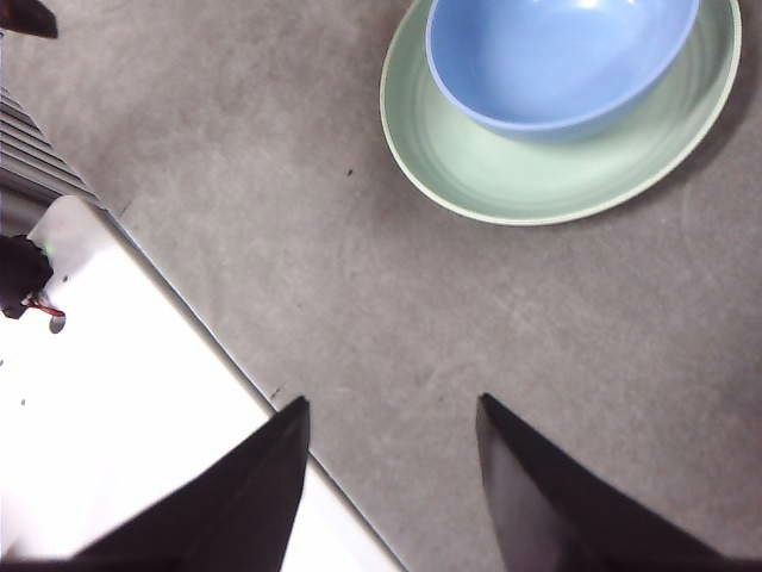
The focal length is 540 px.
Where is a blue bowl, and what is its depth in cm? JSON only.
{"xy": [541, 70], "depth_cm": 32.9}
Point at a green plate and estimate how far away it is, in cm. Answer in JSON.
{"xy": [488, 178], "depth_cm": 32.7}
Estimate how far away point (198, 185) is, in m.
0.43
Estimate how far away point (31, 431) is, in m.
0.43
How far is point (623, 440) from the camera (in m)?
0.27
